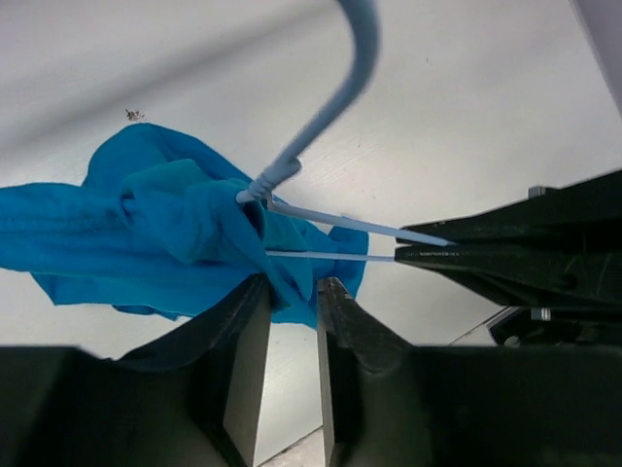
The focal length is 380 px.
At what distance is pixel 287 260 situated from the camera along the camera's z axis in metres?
0.232

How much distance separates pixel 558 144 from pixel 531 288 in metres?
0.451

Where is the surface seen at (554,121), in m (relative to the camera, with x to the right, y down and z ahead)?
(0.355, -0.169, 0.539)

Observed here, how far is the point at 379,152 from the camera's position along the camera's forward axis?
49.1 centimetres

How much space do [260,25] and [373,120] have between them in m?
0.181

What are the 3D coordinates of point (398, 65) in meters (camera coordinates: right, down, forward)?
(0.121, -0.228, 0.496)

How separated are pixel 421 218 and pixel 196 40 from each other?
0.355m

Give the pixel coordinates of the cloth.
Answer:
[146, 224]

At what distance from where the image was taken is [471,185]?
0.515 m

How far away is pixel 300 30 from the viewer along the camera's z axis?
1.550 feet

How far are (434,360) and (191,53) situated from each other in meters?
0.498

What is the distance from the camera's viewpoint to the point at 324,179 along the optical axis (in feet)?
1.566

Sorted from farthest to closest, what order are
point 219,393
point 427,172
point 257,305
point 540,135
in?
1. point 540,135
2. point 427,172
3. point 257,305
4. point 219,393

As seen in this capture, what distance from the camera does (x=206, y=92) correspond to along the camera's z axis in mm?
452

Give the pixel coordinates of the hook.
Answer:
(342,95)

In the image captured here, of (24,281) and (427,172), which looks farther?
(427,172)

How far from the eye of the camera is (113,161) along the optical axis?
0.398 meters

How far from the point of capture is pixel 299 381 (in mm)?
471

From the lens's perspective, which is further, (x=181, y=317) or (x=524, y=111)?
(x=524, y=111)
